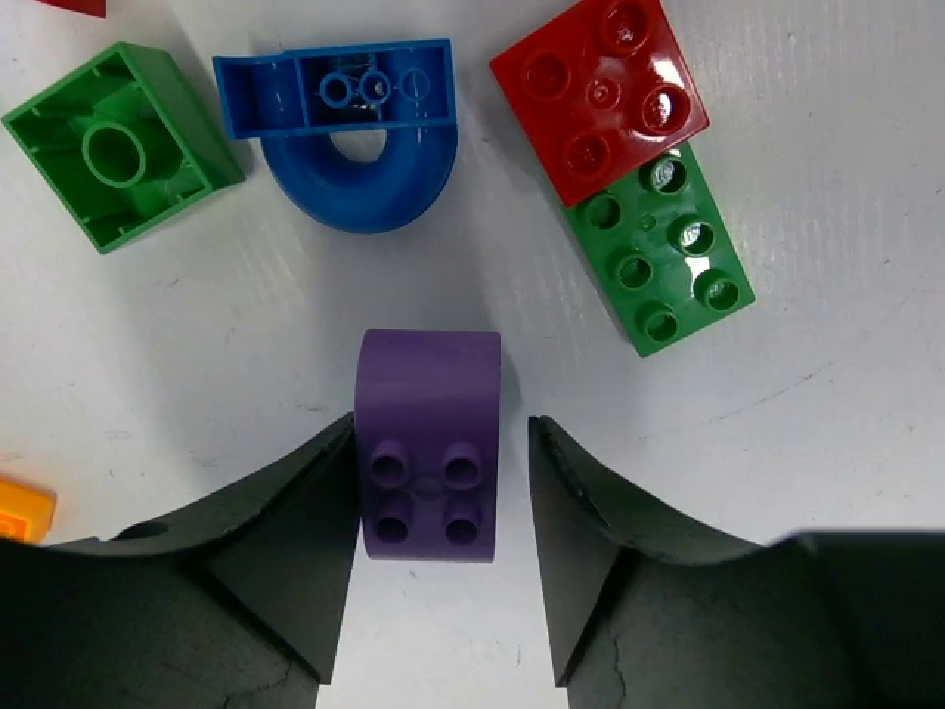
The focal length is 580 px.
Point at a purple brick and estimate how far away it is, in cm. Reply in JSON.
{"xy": [430, 390], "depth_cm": 12.6}
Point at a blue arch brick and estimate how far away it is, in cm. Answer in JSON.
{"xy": [356, 148], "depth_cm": 13.8}
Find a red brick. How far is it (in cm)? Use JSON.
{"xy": [613, 89], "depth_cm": 10.8}
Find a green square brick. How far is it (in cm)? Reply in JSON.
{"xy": [120, 141], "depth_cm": 12.3}
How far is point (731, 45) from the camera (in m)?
0.130
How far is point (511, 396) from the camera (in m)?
0.165
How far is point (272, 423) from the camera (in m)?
0.168
